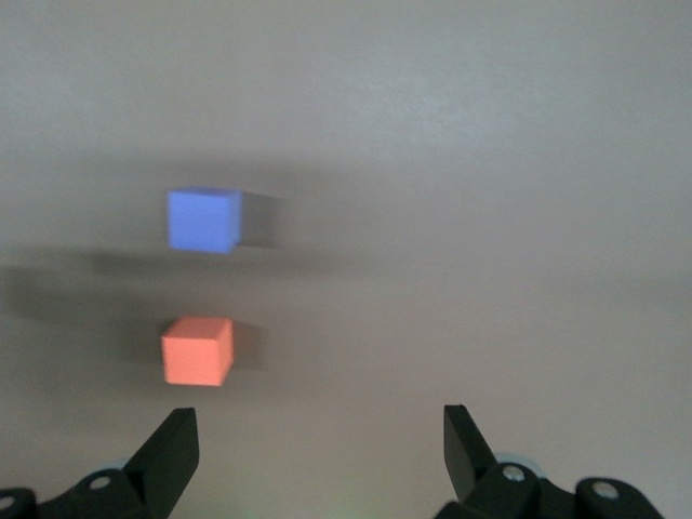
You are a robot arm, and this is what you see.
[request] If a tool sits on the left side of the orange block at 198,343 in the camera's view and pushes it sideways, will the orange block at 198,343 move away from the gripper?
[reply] no
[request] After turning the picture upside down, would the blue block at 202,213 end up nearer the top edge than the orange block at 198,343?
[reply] no
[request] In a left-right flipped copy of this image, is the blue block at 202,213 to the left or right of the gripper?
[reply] right
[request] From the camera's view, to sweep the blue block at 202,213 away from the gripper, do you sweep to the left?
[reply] yes
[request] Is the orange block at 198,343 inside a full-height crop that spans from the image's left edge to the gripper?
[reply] yes
